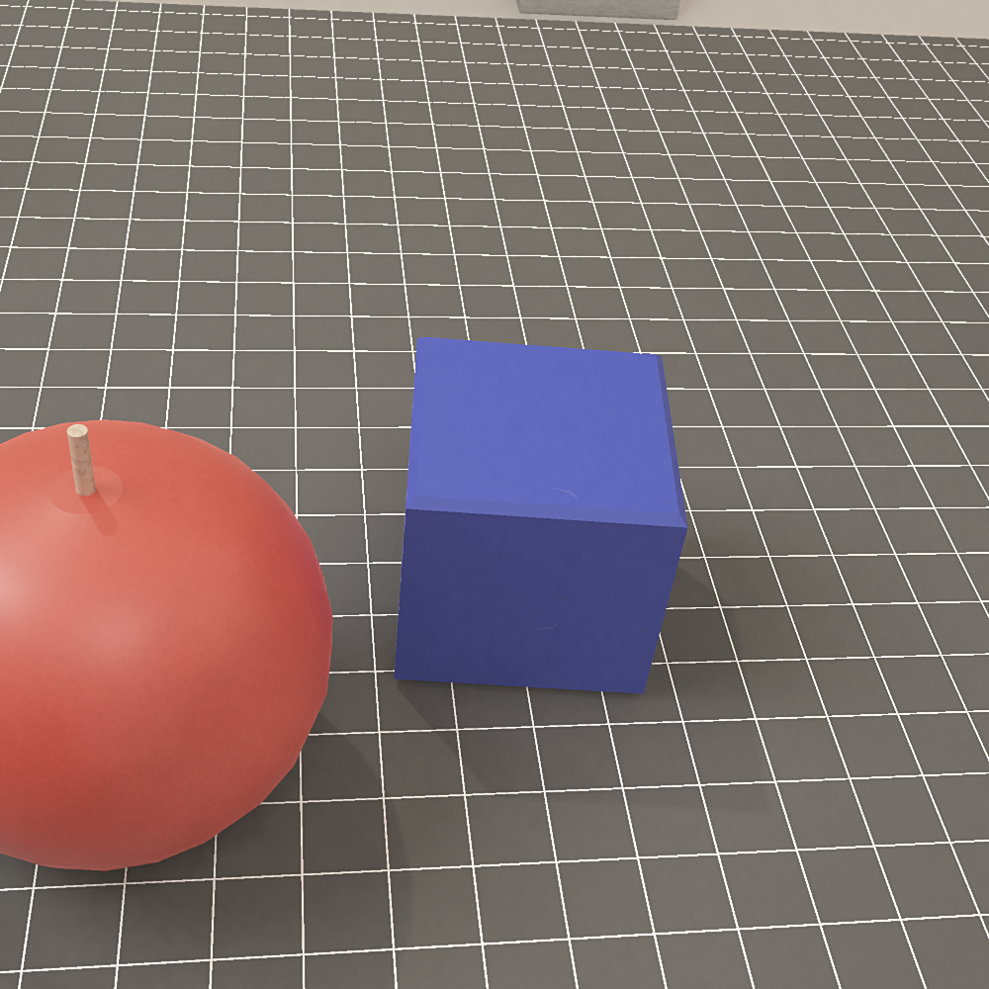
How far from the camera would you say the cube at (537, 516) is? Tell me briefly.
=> Roughly 210 millimeters.
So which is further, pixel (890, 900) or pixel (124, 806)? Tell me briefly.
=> Pixel (890, 900) lies farther out.
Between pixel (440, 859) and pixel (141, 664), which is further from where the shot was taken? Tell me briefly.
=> Pixel (440, 859) is deeper.
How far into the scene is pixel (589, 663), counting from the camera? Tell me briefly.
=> About 233 millimeters from the camera.
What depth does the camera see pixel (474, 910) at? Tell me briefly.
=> Maybe 207 millimeters.
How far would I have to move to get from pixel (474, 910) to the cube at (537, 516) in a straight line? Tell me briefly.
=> They're about 60 millimeters apart.
